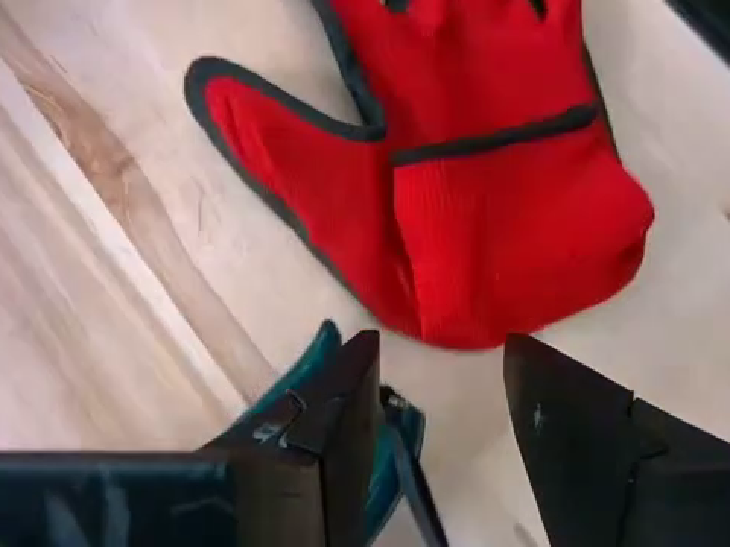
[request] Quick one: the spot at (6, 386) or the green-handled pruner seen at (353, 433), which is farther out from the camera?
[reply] The spot at (6, 386) sits farther back.
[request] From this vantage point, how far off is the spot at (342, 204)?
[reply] The camera is 172 millimetres from the spot at (342, 204).
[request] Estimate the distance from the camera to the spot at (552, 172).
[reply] Estimated at 189 millimetres.
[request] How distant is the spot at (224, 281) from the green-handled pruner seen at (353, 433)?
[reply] The distance is about 129 millimetres.
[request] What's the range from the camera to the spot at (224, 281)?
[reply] Roughly 191 millimetres from the viewpoint.
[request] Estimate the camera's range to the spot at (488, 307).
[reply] The depth is 181 millimetres.
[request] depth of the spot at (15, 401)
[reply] I'd estimate 167 millimetres.
